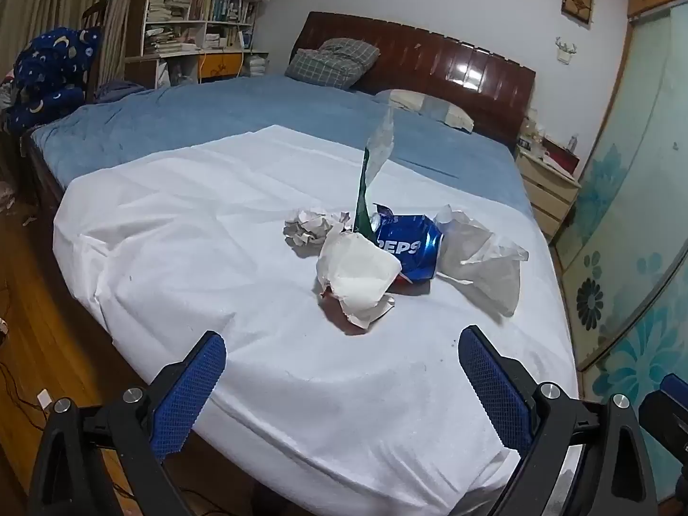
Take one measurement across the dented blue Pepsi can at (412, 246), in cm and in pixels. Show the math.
Actual size ≈ 6.9 cm
Edge pixels: (377, 240), (438, 251)
Size in the image = sqrt((438 - 377)^2 + (251 - 240)^2) = 62 px
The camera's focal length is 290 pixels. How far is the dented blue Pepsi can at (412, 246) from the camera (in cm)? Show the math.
Distance from the camera = focal length * actual size / size in the image = 290 * 6.9 / 62 = 32.3 cm
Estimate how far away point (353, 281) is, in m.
0.248
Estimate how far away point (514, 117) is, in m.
1.566
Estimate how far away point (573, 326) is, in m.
1.097
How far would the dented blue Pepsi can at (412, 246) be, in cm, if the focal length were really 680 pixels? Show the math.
Distance from the camera = focal length * actual size / size in the image = 680 * 6.9 / 62 = 75.7 cm
